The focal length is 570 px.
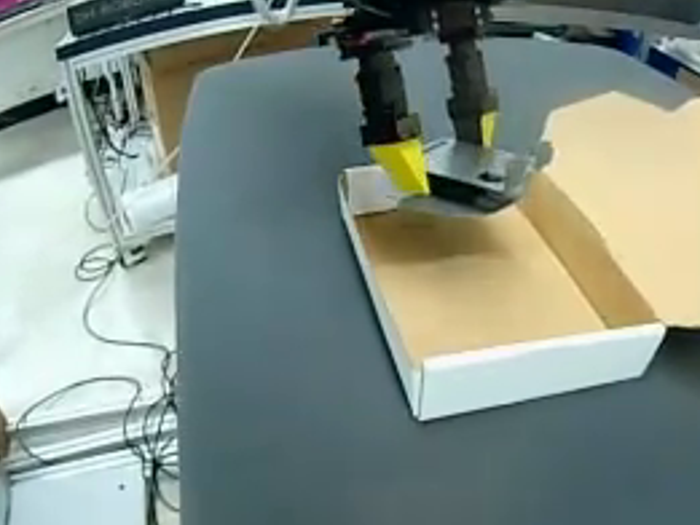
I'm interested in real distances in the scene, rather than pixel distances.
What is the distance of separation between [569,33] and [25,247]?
9.032ft

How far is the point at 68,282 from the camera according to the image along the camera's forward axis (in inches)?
65.96

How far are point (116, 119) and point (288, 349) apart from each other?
2.482 metres

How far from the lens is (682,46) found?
259.3 centimetres

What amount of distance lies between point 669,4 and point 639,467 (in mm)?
2400

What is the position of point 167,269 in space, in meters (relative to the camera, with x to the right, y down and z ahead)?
(-0.548, -0.001, 1.648)

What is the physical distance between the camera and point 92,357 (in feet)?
4.566

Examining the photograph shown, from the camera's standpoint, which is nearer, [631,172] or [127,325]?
[631,172]

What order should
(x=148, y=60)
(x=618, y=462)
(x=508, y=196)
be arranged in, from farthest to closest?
(x=148, y=60) > (x=508, y=196) > (x=618, y=462)

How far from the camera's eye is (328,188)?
1.530ft

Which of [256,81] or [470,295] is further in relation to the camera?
[256,81]

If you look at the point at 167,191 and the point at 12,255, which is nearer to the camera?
the point at 167,191

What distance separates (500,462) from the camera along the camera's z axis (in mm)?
255

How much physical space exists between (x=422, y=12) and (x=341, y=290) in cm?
17.9

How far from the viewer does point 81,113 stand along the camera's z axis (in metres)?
1.362

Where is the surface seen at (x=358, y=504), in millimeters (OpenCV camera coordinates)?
(2, 110, 242)

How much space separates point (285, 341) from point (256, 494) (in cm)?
10.1

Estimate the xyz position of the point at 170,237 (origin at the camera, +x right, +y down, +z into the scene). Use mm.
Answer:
(-584, -104, 1789)

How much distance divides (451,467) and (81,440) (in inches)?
45.97

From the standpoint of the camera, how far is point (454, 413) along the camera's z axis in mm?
279

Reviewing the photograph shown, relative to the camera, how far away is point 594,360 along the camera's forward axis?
276mm

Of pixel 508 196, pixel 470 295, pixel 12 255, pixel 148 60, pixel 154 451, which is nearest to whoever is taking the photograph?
pixel 508 196

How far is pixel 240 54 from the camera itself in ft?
4.674
